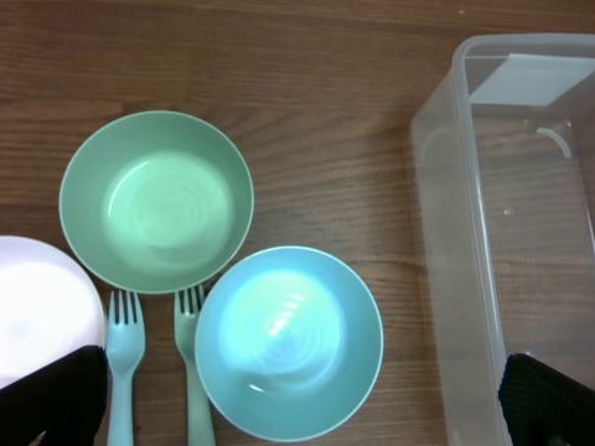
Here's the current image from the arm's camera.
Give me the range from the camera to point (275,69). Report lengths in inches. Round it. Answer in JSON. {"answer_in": 13}
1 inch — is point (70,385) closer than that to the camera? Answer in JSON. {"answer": false}
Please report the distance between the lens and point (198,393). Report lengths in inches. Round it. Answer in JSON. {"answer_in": 11}
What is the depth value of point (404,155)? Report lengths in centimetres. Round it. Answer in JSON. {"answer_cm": 34}
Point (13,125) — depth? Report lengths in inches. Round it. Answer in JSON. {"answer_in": 12}
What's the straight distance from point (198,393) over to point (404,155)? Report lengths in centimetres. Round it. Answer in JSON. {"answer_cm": 24}
